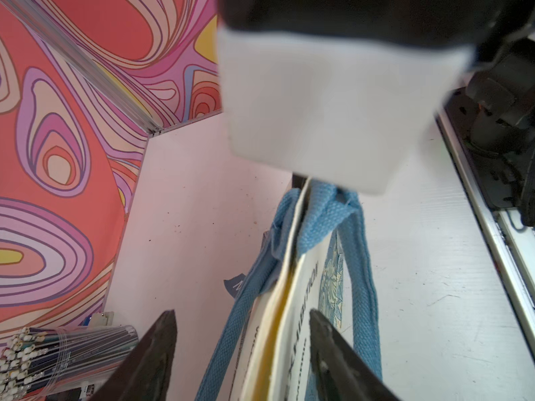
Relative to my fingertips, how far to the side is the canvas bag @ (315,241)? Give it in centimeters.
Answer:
3.3 cm right.
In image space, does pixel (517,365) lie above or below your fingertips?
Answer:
Below.
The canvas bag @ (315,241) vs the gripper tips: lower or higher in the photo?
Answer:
Higher.
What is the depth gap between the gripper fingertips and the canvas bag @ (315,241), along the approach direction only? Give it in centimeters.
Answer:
~1.6 cm.
